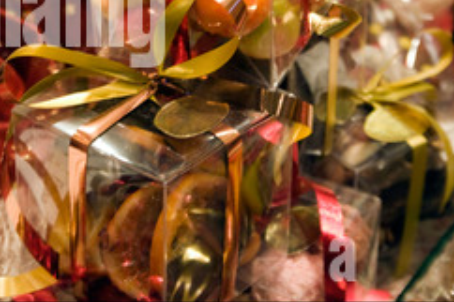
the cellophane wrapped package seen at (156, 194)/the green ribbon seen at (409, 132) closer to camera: the cellophane wrapped package
